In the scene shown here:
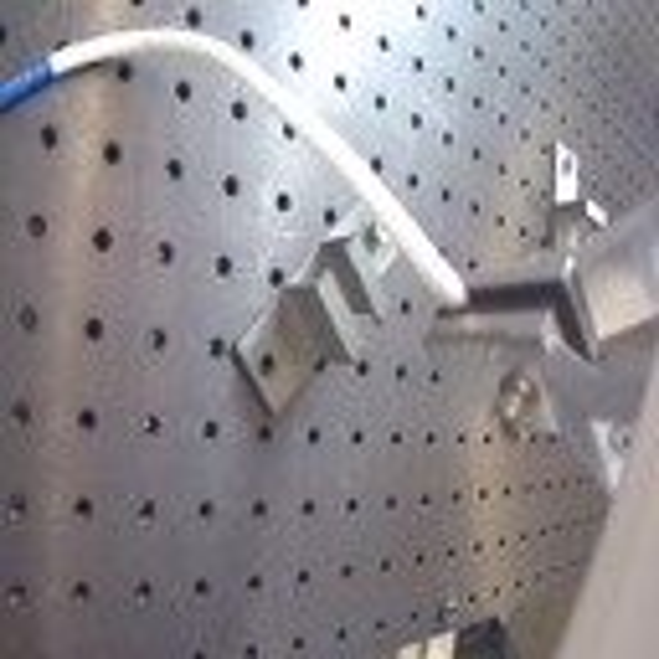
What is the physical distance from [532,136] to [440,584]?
0.221 m

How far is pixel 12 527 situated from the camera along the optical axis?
0.536 ft

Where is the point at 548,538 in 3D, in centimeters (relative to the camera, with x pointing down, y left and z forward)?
(10.9, -15.1, 35.2)

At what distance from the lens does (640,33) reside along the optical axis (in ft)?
1.502

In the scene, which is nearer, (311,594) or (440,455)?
(311,594)

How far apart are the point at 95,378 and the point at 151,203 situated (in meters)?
0.053

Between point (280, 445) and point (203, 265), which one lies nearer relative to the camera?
point (203, 265)

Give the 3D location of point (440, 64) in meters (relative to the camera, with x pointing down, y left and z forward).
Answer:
(-0.112, -0.058, 0.281)

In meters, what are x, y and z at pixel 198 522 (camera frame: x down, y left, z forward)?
(0.056, 0.054, 0.206)

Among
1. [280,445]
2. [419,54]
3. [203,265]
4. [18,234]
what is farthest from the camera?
[419,54]

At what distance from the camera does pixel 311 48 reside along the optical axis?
0.233 meters

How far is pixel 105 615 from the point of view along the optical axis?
0.183 metres

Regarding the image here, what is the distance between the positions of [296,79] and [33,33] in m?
0.112

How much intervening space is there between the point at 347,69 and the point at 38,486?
7.49 inches

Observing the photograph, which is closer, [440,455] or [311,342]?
[311,342]

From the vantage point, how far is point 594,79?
15.38 inches

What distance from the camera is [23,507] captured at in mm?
179

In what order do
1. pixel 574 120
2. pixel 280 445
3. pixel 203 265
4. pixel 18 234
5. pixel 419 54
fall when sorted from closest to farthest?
1. pixel 18 234
2. pixel 203 265
3. pixel 280 445
4. pixel 419 54
5. pixel 574 120

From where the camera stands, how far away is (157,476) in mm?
196

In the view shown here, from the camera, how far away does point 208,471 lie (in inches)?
8.20

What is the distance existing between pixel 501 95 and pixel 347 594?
9.34 inches

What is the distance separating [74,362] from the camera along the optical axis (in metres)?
0.177

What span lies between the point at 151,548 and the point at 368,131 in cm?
17.0
